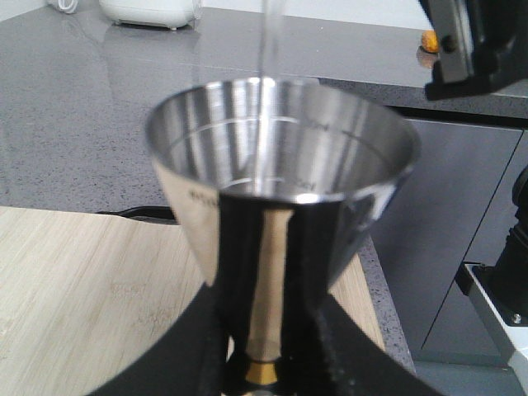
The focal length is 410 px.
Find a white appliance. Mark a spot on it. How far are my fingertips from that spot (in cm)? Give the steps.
Where the fingertips would meet: at (263, 297), depth ~ 11.6 cm
White appliance: at (173, 14), depth ~ 87.6 cm
Ahead = object depth - fingertip depth = 87.6 - 11.6 = 76.0 cm
Right of the fingertips ~ -19.4 cm
Down from the fingertips ~ -39.0 cm
Distance = sqrt(ahead**2 + right**2 + down**2) = sqrt(76.0**2 + (-19.4)**2 + (-39.0)**2) = 87.6 cm
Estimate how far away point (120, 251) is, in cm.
27.0
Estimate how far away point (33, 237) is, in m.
0.27
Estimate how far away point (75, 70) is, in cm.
62.0
